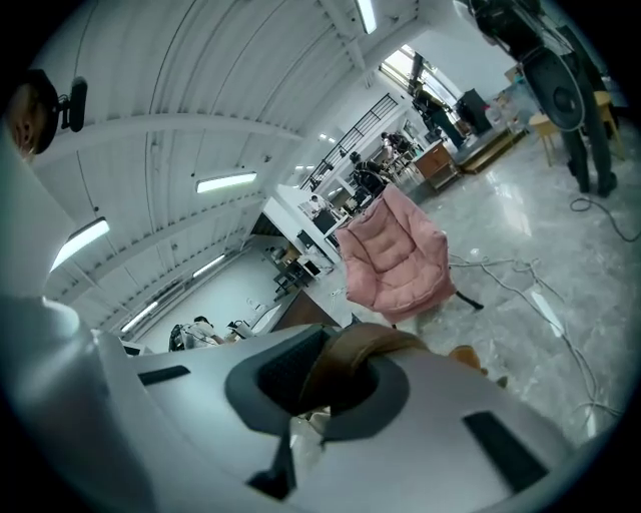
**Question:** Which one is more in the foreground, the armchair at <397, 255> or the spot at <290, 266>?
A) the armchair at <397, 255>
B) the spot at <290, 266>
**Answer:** A

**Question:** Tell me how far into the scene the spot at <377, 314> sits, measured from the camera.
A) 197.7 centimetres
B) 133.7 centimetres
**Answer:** B

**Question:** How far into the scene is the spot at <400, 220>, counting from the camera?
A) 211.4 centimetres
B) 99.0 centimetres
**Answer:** B

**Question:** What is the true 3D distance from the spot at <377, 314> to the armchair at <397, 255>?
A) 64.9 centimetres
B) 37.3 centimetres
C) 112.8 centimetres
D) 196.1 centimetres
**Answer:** A

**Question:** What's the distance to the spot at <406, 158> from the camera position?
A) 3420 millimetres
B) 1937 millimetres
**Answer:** A

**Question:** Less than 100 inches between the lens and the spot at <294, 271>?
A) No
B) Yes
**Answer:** A

